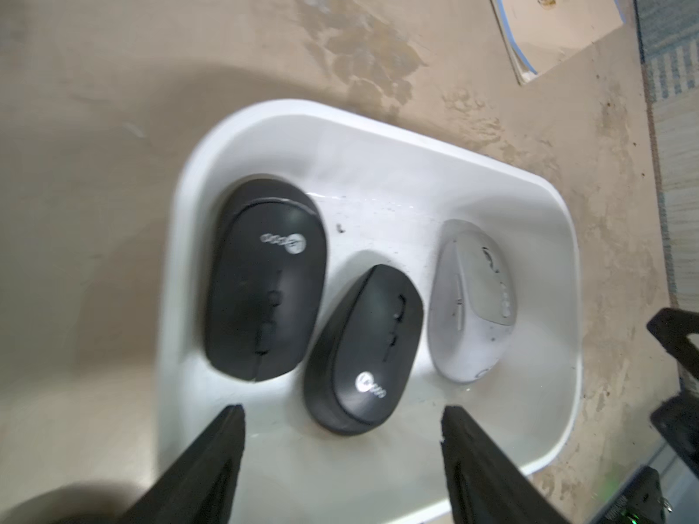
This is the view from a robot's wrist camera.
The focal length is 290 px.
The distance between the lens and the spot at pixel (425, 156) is 14.5 cm.
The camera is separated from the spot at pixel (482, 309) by 19.7 cm.
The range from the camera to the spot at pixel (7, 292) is 11.7 cm.
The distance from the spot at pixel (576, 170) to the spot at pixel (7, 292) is 46.2 cm.
